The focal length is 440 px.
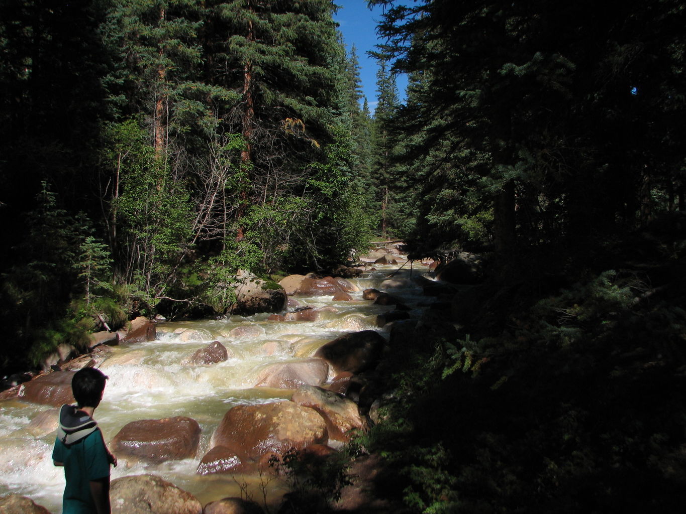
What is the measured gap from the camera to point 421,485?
12.6 feet

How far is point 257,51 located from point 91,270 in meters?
9.76

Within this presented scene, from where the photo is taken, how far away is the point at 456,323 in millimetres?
8781

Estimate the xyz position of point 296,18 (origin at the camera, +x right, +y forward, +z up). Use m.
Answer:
(-1.70, 16.17, 8.76)

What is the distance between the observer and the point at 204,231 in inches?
580

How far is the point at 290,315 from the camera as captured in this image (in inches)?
507

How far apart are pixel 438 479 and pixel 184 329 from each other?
8702 millimetres

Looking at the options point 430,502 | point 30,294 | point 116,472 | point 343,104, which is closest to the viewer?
point 430,502

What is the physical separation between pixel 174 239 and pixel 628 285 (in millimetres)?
10366

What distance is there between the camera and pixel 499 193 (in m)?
7.02

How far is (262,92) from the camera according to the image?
16203 mm

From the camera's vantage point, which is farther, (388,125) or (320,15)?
(320,15)

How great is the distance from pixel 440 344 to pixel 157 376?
5361 millimetres

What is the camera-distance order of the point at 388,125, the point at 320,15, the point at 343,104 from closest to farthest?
1. the point at 388,125
2. the point at 320,15
3. the point at 343,104

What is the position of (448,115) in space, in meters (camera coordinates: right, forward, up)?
(2.32, 9.73, 3.14)

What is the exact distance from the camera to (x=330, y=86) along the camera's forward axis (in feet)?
58.7

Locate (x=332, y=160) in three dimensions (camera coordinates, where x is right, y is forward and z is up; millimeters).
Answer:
(-390, 16281, 3560)

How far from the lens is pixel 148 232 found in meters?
11.5

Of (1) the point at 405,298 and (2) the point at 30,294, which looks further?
(1) the point at 405,298

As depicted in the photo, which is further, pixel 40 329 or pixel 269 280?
pixel 269 280

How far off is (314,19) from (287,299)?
1129cm

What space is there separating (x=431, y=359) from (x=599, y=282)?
2.36 metres

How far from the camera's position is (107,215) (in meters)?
12.0
